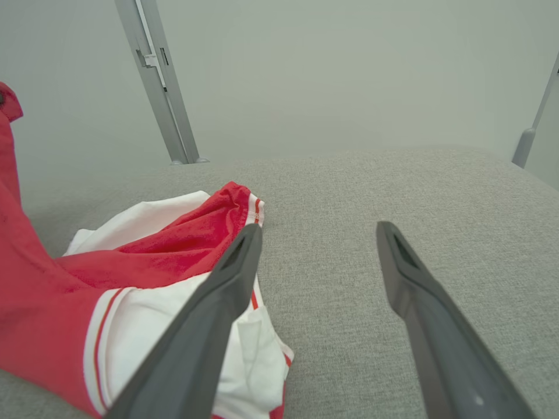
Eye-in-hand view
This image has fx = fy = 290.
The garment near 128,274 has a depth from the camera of 21.8cm.
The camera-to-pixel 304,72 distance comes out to 66.1cm.
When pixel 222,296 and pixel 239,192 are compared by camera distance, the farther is pixel 239,192.
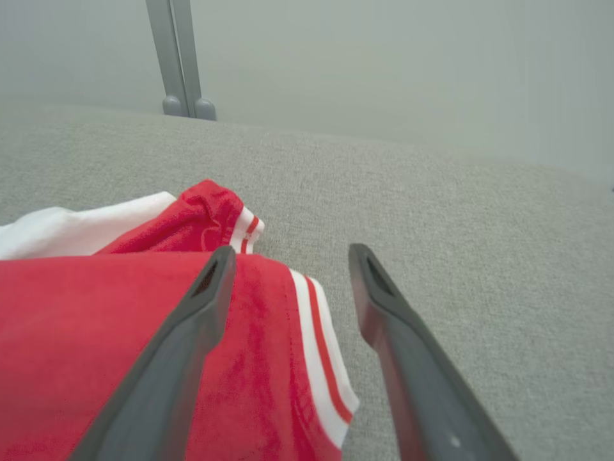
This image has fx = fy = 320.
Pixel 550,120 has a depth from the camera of 61.9cm.
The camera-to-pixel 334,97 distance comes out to 60.0cm.
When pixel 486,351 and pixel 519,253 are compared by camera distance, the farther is pixel 519,253.
